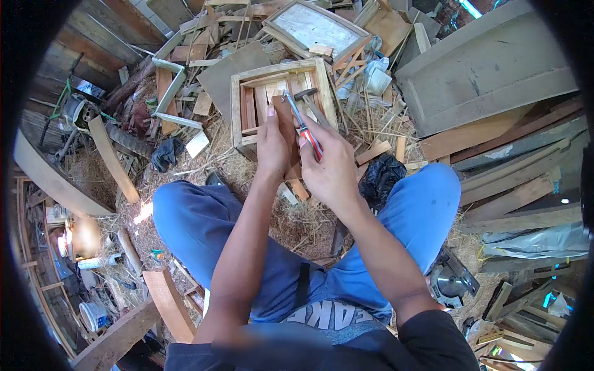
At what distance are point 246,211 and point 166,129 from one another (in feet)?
2.77

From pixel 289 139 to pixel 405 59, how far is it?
0.87m

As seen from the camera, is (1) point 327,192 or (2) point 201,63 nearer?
(1) point 327,192

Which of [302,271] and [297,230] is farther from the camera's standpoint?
[297,230]

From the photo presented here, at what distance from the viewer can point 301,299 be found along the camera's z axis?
385 millimetres

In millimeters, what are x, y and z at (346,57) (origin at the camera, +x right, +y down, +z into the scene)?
(139, -440, 503)

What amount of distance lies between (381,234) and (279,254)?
27.5cm

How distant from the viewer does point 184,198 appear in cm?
28.6

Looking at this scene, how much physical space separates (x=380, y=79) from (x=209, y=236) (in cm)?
87.1

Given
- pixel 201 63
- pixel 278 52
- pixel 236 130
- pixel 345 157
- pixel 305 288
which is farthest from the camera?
pixel 278 52

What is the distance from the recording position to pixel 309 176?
0.851ft

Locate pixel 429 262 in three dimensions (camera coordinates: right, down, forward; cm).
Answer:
(26.0, 15.0, 31.4)

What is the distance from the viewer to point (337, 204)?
256 mm

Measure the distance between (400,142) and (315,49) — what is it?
509 mm

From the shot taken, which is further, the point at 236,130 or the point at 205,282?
the point at 236,130

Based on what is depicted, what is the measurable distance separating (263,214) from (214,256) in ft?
0.42

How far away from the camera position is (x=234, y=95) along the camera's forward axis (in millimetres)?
483

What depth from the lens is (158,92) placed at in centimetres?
70.7

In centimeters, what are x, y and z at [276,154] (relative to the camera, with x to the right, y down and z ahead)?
(-4.3, -5.5, 28.8)

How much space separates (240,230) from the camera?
29.3 centimetres

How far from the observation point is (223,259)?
28.3 cm

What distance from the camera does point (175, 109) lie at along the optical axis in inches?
29.97

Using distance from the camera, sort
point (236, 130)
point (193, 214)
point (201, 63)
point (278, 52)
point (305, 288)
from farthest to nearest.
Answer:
1. point (278, 52)
2. point (201, 63)
3. point (236, 130)
4. point (305, 288)
5. point (193, 214)
